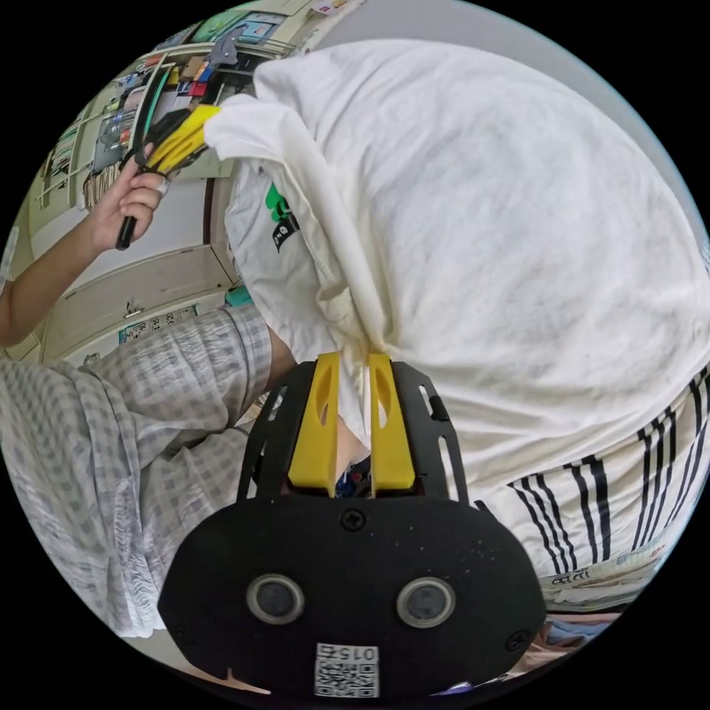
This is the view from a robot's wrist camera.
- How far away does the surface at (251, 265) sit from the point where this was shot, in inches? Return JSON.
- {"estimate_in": 21.7}
